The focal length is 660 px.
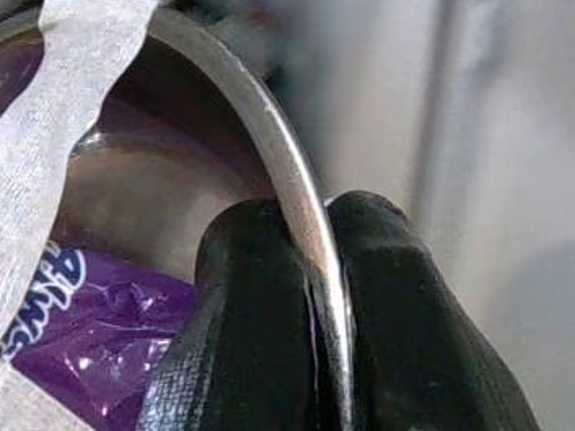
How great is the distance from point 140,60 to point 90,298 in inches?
1.77

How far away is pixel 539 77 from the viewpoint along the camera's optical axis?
1.049 ft

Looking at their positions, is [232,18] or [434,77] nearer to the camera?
[434,77]

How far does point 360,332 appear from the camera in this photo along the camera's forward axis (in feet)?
0.226

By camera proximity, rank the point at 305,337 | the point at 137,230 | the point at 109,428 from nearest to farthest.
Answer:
1. the point at 305,337
2. the point at 109,428
3. the point at 137,230

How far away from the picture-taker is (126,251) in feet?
0.484

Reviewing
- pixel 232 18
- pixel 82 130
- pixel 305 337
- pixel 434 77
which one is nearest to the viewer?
pixel 305 337

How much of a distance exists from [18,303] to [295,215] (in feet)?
0.186

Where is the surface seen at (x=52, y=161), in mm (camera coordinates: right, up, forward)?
(-43, 10, 120)

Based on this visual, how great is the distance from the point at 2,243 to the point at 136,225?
0.034 m

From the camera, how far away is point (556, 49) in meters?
0.307

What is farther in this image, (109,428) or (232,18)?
(232,18)

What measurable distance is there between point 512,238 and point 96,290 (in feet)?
0.955

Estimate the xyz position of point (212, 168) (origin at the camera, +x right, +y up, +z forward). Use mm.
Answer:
(-16, 10, 136)

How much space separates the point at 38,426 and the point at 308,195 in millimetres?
57

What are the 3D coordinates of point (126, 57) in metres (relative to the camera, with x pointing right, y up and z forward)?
(-0.029, 0.029, 0.117)

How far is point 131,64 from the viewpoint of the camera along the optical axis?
0.121 m

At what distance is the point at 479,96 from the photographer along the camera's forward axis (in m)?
0.360

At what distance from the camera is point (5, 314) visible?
112mm

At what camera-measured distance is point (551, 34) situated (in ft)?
1.012

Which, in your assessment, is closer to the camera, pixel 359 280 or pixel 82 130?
pixel 359 280

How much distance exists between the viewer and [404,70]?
0.427m
